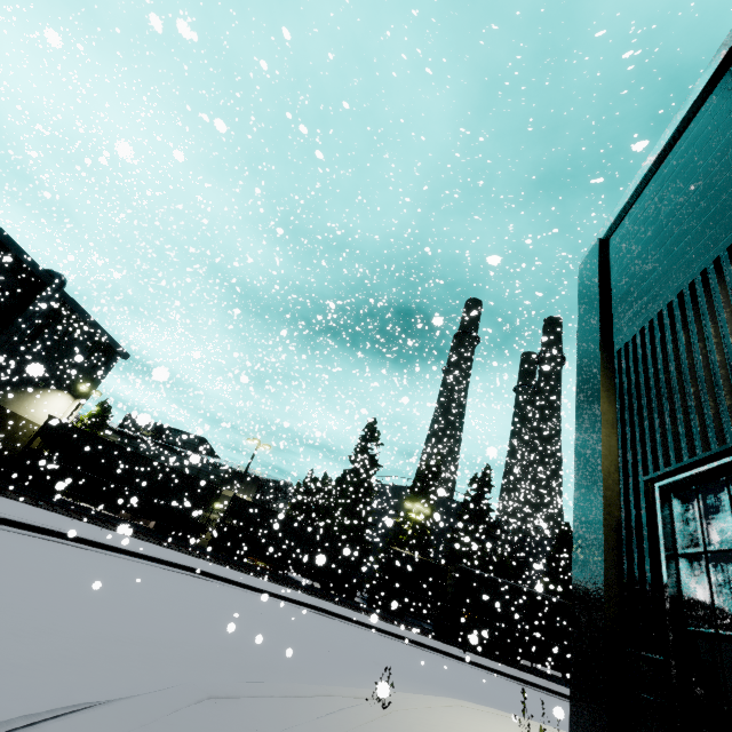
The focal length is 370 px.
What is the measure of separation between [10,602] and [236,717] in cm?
417

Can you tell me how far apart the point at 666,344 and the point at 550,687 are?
23.1 meters

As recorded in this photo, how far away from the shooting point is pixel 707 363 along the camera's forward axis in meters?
3.43

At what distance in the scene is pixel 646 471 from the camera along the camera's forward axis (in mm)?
3863

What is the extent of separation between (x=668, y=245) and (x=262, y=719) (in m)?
7.09

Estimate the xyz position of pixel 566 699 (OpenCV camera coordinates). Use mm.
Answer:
(10172, 16895, 18547)

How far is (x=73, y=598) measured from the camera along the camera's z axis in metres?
6.41

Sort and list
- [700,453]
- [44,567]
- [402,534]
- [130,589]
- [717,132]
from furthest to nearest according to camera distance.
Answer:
1. [402,534]
2. [130,589]
3. [44,567]
4. [717,132]
5. [700,453]

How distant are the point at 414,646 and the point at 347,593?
12.7 metres

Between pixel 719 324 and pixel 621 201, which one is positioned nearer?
pixel 719 324

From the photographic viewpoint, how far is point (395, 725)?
16.5 feet

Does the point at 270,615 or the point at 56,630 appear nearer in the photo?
the point at 56,630

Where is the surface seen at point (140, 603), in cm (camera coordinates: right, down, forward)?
(-476, 500, 771)

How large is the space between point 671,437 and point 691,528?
2.74 ft

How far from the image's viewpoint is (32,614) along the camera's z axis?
507cm

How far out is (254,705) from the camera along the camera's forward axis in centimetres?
401

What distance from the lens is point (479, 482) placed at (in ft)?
132

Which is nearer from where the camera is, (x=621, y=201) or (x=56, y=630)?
(x=56, y=630)

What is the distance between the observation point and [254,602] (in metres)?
13.8

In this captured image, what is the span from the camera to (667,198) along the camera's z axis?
16.1ft

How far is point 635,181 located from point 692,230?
204 cm

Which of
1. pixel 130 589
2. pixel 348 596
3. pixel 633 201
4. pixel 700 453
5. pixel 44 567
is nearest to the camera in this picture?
pixel 700 453

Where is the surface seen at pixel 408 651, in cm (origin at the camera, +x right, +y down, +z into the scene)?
(189, 1257, 1612)
